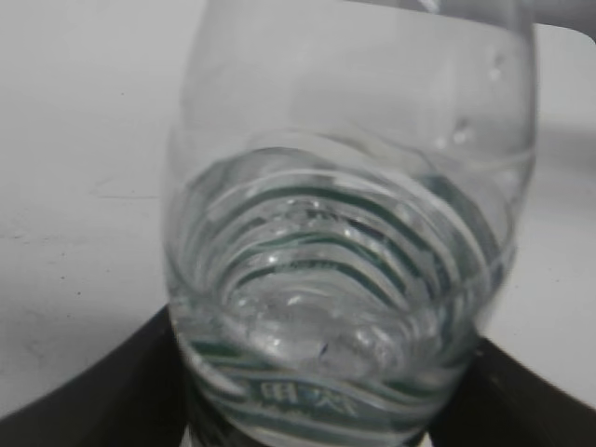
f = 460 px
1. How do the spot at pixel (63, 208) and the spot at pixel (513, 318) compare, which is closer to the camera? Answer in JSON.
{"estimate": "spot at pixel (513, 318)"}
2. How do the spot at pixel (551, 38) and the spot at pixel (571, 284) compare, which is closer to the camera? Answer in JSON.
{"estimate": "spot at pixel (571, 284)"}
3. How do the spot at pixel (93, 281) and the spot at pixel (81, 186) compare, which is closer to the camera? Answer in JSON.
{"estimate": "spot at pixel (93, 281)"}
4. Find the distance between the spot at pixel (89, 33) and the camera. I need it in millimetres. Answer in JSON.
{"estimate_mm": 412}
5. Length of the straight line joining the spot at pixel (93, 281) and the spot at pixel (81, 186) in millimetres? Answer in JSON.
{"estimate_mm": 72}
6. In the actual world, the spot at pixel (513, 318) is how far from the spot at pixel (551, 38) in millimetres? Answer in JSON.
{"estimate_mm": 373}
